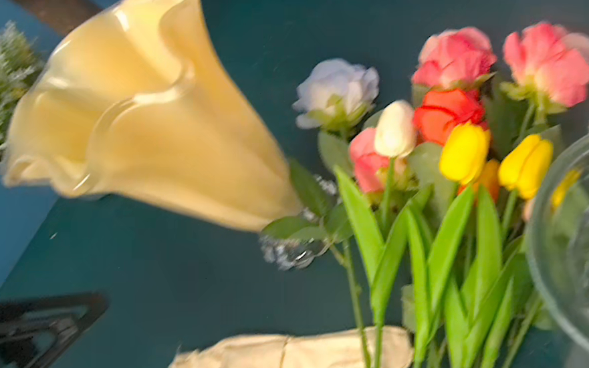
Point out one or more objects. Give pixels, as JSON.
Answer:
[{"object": "clear glass vase", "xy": [540, 235]}]

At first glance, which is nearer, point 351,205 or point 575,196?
point 575,196

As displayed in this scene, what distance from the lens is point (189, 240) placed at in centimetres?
56.3

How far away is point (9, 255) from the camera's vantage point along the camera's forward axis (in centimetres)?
73.7

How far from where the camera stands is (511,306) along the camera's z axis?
30.5 centimetres

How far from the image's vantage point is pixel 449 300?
0.33m

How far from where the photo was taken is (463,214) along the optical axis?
322mm

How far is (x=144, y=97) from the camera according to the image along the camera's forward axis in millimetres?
279

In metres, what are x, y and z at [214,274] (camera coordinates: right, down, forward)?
(-0.077, 0.088, 0.518)

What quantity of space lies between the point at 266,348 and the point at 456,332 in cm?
18.2

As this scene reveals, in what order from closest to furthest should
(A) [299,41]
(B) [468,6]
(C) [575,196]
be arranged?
(C) [575,196] < (B) [468,6] < (A) [299,41]

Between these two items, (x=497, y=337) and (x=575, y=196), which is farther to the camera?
(x=497, y=337)

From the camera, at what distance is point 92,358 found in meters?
0.56

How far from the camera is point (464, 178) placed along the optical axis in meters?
0.33

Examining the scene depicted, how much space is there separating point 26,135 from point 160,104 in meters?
0.10

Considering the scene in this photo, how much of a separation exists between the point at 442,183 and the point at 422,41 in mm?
209

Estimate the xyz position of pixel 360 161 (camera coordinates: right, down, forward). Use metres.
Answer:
(0.062, -0.020, 0.402)

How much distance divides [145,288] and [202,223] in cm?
8.9
